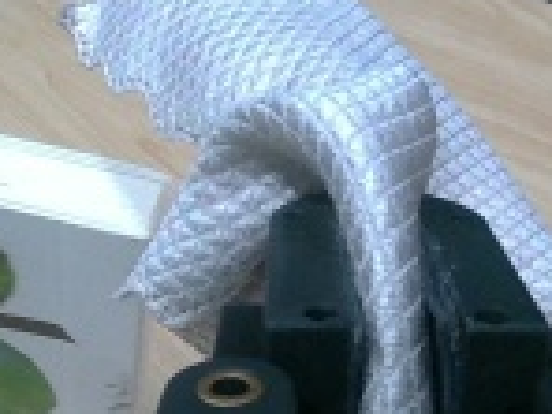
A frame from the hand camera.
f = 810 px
Judging by eye, the white quilted cloth located at <285, 61> is five inches from the camera.
Going straight from pixel <214, 69> to pixel <177, 345> covers eight inches.
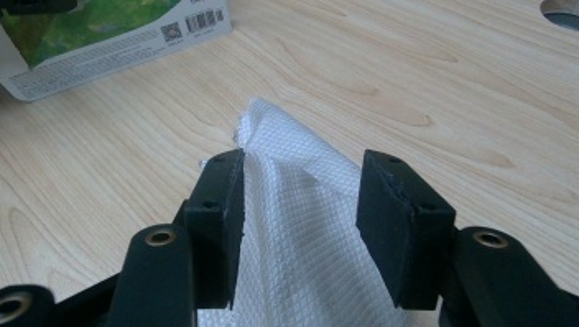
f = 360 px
Judging by eye, the cloth located at <306, 245> is seven inches from the camera.
Going straight from the cloth located at <306, 245> to pixel <546, 206> covers five inches.
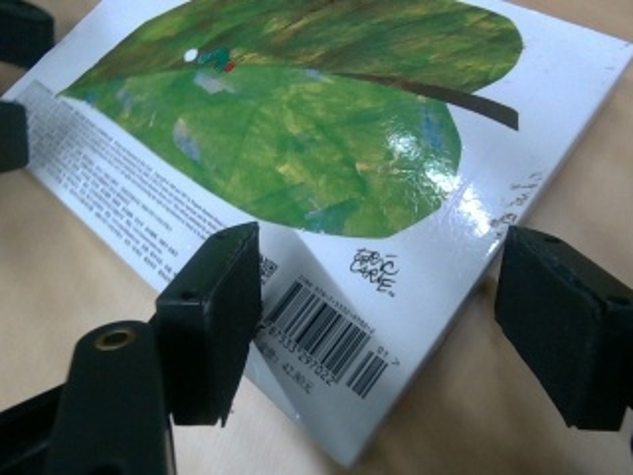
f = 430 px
Judging by eye, pixel <487, 72> is four inches from the camera.
Going straight from the book located at <315, 127> to pixel <572, 309> covers three inches.
